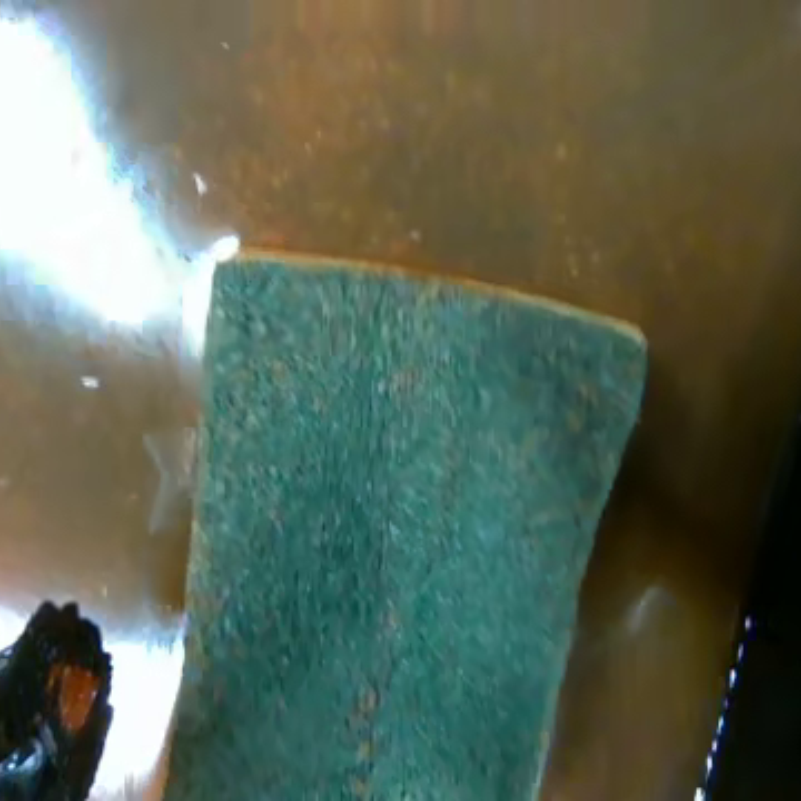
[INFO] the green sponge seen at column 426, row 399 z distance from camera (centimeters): 9.0
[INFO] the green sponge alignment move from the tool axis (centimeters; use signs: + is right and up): [-0.4, +3.3]
